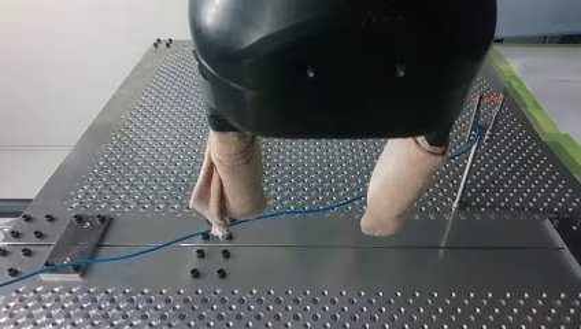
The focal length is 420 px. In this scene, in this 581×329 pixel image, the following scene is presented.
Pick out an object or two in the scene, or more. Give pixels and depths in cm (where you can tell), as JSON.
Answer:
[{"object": "table", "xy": [343, 294], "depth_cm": 46.3}, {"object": "blue cable", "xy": [308, 211]}]

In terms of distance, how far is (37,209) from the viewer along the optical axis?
0.571 meters

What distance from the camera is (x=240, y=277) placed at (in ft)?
1.566

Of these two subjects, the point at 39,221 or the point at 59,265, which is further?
the point at 39,221

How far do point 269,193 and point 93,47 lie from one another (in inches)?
50.15

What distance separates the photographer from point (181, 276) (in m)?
0.480

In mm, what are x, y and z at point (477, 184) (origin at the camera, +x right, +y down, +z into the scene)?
(266, 10, 610)

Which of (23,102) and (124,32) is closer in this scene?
(124,32)

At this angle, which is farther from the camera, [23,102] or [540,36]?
[23,102]

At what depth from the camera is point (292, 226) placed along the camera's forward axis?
21.33 inches

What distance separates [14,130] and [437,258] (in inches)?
74.53

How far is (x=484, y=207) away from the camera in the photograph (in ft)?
1.871

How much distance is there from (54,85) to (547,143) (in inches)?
66.22

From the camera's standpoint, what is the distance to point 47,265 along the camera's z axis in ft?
1.593

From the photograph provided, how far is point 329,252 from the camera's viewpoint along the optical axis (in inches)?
19.97

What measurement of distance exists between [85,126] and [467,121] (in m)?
1.562

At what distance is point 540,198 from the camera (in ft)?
1.920

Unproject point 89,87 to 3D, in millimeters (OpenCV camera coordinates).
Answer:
(-805, -355, 1639)
